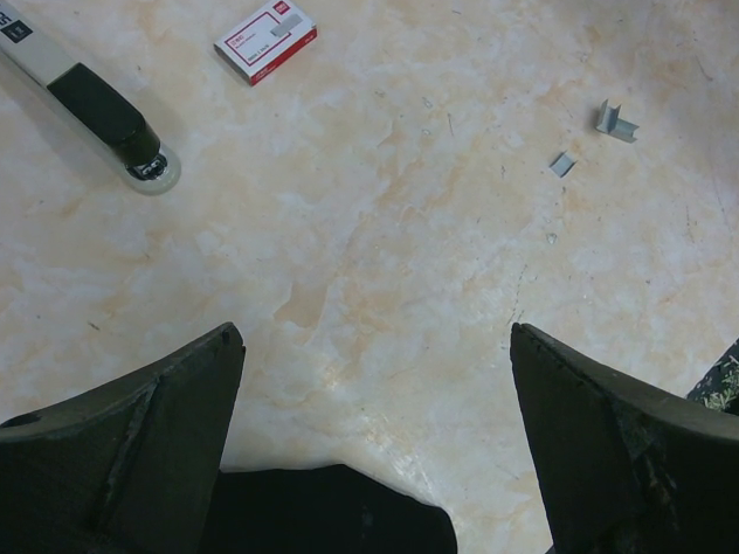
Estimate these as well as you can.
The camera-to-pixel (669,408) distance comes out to 78 millimeters.
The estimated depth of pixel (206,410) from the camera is 119 millimeters.
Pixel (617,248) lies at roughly 367 millimeters from the camera.
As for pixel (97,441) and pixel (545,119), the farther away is pixel (545,119).
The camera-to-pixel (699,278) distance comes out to 374 millimeters.
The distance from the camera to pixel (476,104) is 369 millimeters.
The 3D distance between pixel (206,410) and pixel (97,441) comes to 46 millimeters.
